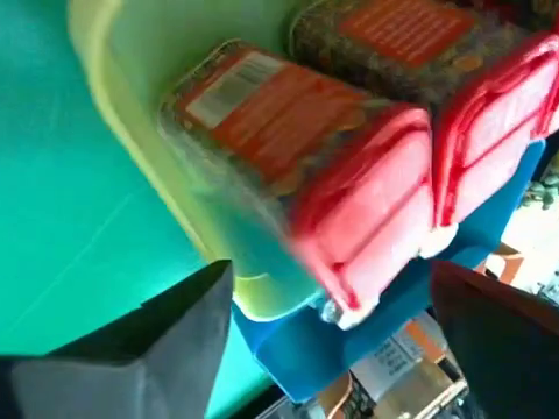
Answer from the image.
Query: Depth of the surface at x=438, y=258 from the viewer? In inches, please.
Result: 11.0
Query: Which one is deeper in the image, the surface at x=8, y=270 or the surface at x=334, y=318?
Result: surface at x=334, y=318
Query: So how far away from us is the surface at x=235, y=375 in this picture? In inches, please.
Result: 12.8
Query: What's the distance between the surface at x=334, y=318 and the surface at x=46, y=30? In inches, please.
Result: 6.9
